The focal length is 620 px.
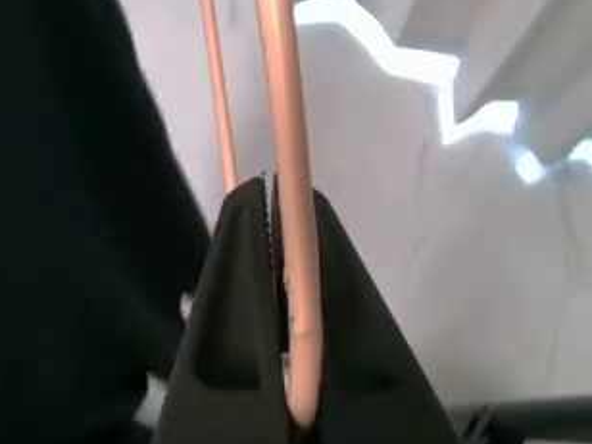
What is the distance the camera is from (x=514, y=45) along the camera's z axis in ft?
3.581

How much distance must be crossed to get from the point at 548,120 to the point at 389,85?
0.972 feet

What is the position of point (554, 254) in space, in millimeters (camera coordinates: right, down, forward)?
(469, 59, 1202)

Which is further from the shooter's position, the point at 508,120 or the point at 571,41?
the point at 508,120

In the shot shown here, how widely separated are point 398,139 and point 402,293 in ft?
0.978

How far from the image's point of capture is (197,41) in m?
1.257

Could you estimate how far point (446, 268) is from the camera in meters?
1.180

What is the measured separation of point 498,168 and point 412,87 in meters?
0.229

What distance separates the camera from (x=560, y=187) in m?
1.241

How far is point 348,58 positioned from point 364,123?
0.477ft

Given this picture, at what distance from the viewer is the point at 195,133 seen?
1.200 meters

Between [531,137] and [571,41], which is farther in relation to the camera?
[531,137]

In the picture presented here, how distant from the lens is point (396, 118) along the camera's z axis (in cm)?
124.0

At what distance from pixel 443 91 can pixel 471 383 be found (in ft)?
1.809

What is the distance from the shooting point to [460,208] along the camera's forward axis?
3.992 feet

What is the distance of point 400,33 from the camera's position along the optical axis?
120.7cm

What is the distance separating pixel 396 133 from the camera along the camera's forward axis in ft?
4.045

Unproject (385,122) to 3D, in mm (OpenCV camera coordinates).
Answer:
(169, -195, 1235)

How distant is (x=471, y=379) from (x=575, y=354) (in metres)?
0.194

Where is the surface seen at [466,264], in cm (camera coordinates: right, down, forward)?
(30.7, 7.7, 118.6)
